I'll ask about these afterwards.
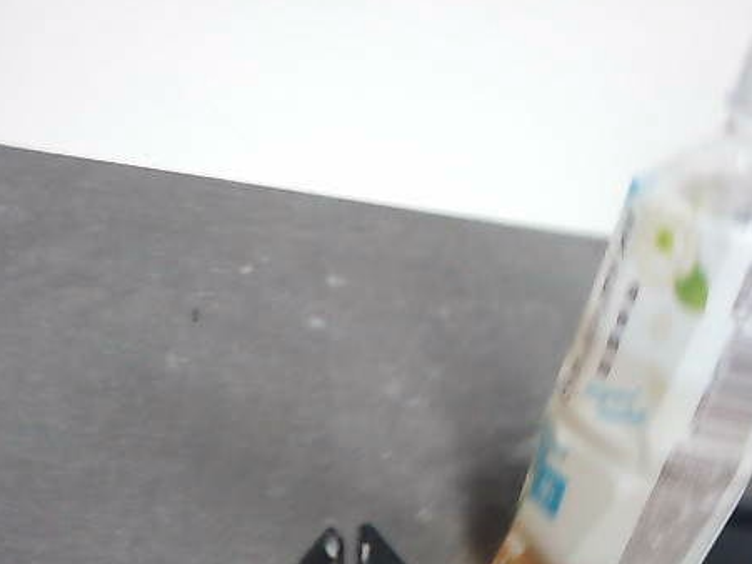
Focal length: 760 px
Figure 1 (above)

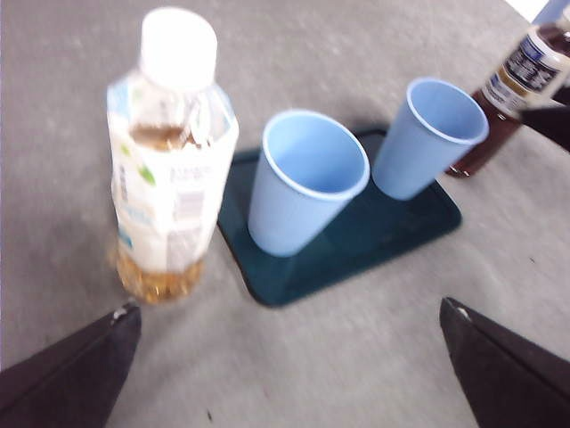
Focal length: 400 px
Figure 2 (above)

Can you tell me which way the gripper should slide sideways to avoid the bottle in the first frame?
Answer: Left.
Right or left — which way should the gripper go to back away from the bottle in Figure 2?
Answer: Right.
